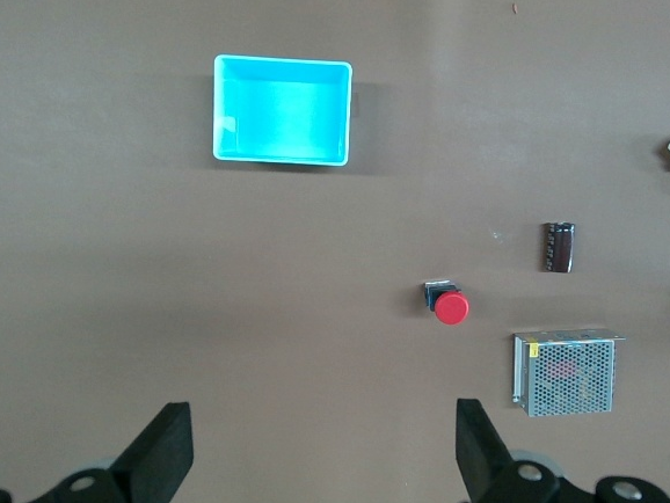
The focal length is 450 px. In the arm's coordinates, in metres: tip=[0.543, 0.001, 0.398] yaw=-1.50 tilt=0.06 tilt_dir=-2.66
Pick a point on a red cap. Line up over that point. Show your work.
Red cap: at (452, 306)
Spot straight below the gripper: (338, 244)
Gap right in the picture ≈ 0.128 m
Gap up in the picture ≈ -0.062 m
Picture right, in the arm's axes = (cos(yaw), sin(yaw)) = (cos(-1.50), sin(-1.50)) = (0.071, -0.997)
Picture up, in the arm's axes = (-sin(yaw), cos(yaw)) = (0.997, 0.071)
Move = gap right × picture right + gap up × picture up = 0.128 × (0.071, -0.997) + (-0.062) × (0.997, 0.071) = (-0.053, -0.132) m
Target = tip + move = (0.543, 0.001) + (-0.053, -0.132) = (0.490, -0.131) m
Length of the move = √((-0.053)² + (-0.132)²) = 0.142 m
Lined up already (within 0.02 m)? 0.142 ≥ 0.02, so no
